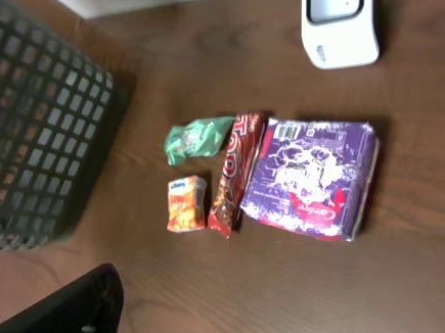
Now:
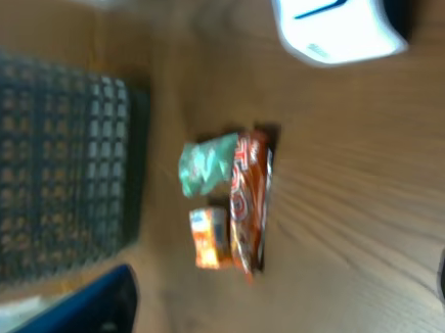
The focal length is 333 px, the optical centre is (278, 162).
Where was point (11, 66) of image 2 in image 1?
[26, 23]
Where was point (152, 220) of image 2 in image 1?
[104, 206]
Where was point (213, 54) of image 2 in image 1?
[214, 62]
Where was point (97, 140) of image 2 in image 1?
[75, 114]
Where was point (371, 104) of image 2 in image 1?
[350, 95]
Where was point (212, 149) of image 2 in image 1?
[211, 122]
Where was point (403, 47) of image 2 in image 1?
[377, 60]
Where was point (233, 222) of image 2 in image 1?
[224, 179]
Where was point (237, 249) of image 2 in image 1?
[221, 206]
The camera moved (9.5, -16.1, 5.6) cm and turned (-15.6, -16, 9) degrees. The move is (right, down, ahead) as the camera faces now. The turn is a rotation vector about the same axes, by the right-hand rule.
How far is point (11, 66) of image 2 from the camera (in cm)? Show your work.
Match in image 1: (26, 23)
Lens distortion: small
Without the rotation = (26, 23) rotated by (15.6, 16, -9) degrees = (103, -28)
Shift in y = -28 - 66 = -94 px
Pixels from centre = -28 - 162 = -190 px
Depth = (focal length * move down - pixels from centre * move ahead) / shift = (333 * (-16.1) - (-190) * 5.6) / (-94) = (-5361.3 - (-1064)) / (-94) = -4297.3 / (-94) = 45.7 cm
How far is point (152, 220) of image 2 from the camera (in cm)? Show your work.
Match in image 1: (104, 206)
Lens distortion: small
Without the rotation = (104, 206) rotated by (15.6, 16, -9) degrees = (212, 132)
Shift in y = 132 - 220 = -88 px
Pixels from centre = 132 - 162 = -30 px
Depth = (focal length * move down - pixels from centre * move ahead) / shift = (333 * (-16.1) - (-30) * 5.6) / (-88) = (-5361.3 - (-168)) / (-88) = -5193.3 / (-88) = 59.0 cm
